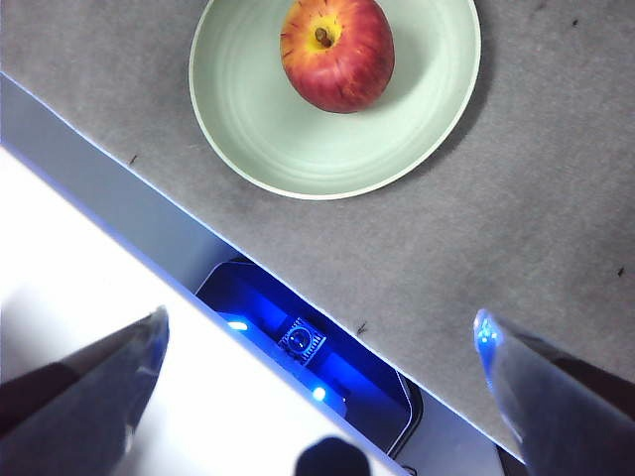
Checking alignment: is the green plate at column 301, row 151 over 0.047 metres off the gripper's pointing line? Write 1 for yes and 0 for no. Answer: 0
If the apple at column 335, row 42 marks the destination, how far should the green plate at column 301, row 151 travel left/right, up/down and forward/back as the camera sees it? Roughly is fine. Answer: right: 0.02 metres, up: 0.05 metres, back: 0.07 metres
